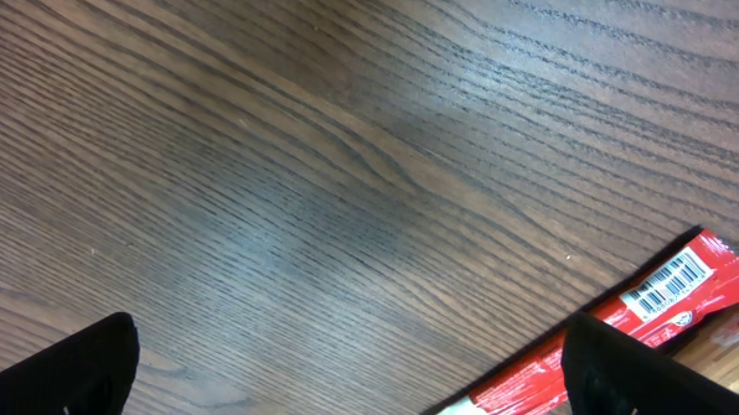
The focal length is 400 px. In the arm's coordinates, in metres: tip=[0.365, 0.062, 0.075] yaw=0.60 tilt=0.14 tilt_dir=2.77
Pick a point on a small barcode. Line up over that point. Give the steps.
Small barcode: at (668, 285)
Where the gripper would land: (357, 208)
Offset right in the image ≈ 0.130 m
Offset up in the image ≈ -0.026 m
Image right, in the arm's axes = (cos(yaw), sin(yaw)) = (cos(0.60), sin(0.60)) = (0.825, 0.565)
Image up, in the arm's axes = (-sin(yaw), cos(yaw)) = (-0.565, 0.825)
Move = offset right · image right + offset up · image up = 0.130 · (0.825, 0.565) + (-0.026) · (-0.565, 0.825) = (0.122, 0.052) m
Goal = tip + move = (0.365, 0.062) + (0.122, 0.052) = (0.487, 0.114) m
Length of the move = √(0.122² + 0.052²) = 0.133 m
Already lined up (within 0.02 m)? 0.133 ≥ 0.02, so no
